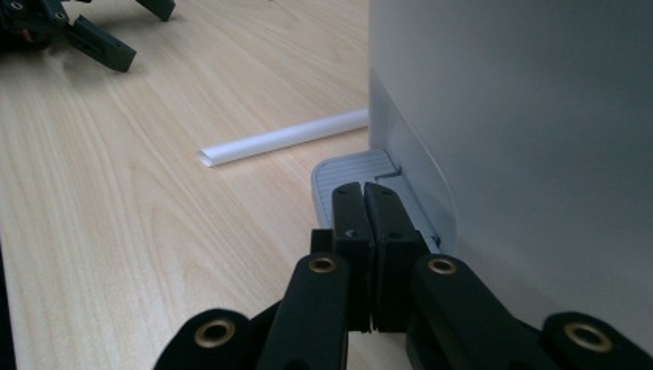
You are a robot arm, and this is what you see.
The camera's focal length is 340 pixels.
| distant one of the point at [198, 272], the white strip located at [282, 139] | the white strip located at [282, 139] |
| distance from camera to the point at [108, 174] | 20 cm |
| distance from camera to the point at [272, 165] | 20 cm |
| the point at [58, 142] depth from viewpoint | 22 cm |
| the point at [192, 64] z-depth | 28 cm |
